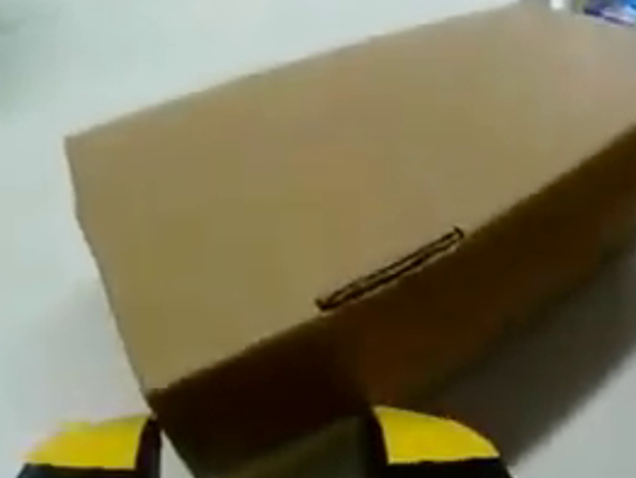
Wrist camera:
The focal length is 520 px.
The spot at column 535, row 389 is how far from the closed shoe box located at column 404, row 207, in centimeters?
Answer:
~15.4 cm.
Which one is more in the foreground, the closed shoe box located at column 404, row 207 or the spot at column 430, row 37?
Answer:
The closed shoe box located at column 404, row 207.
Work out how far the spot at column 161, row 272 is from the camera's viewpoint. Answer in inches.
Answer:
~4.6 in.
